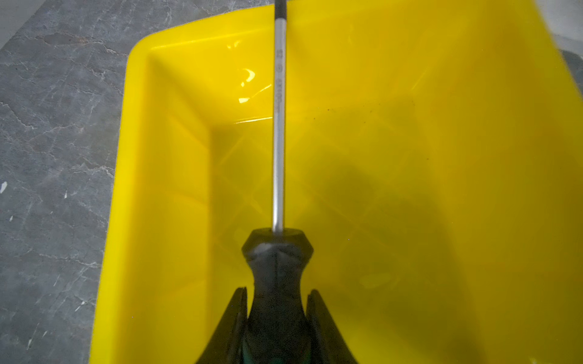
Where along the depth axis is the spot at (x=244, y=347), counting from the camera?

Approximately 6.1 centimeters

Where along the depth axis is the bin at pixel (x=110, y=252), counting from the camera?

Approximately 7.5 centimeters

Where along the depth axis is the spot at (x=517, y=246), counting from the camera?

Approximately 8.5 centimeters

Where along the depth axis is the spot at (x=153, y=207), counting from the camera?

Approximately 9.0 centimeters

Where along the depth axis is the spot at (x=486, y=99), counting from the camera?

Approximately 9.2 centimeters

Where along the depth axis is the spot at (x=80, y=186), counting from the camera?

Approximately 17.6 centimeters

